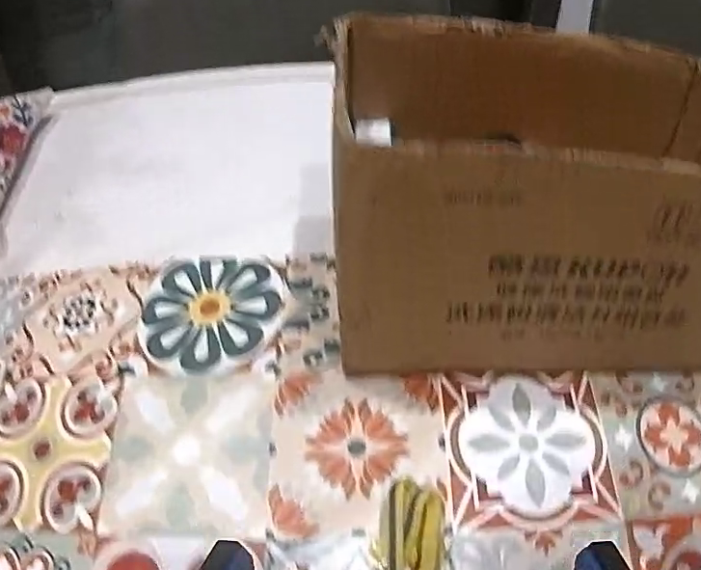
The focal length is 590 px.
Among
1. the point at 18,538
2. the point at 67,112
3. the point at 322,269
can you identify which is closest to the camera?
the point at 18,538

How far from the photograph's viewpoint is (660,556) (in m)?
0.25

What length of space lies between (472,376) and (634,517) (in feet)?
0.40

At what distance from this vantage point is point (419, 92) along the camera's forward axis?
1.151 feet

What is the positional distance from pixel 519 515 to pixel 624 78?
273 millimetres

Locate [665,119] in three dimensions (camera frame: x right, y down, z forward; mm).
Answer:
(206, -121, 351)

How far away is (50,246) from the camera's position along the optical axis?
1.384 ft

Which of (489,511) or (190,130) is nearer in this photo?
(489,511)

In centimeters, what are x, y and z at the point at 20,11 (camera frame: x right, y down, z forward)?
(-93.3, -81.6, 136.6)

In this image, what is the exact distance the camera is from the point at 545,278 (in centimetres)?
26.7

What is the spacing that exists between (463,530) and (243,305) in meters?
0.19

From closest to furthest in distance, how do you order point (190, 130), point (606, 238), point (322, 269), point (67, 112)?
point (606, 238) < point (322, 269) < point (190, 130) < point (67, 112)

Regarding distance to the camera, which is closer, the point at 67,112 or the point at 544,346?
the point at 544,346

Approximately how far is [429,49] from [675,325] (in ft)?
0.69

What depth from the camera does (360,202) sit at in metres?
0.24

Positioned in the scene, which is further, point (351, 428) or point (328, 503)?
point (351, 428)

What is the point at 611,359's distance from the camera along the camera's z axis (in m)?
0.32

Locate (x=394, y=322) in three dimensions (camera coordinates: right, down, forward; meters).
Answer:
(0.022, 0.019, 0.292)

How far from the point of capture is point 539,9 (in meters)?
1.30

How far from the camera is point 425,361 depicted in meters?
0.32

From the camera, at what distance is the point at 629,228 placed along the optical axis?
241mm

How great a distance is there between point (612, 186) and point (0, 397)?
14.29 inches

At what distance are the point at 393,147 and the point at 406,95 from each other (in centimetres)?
15.0
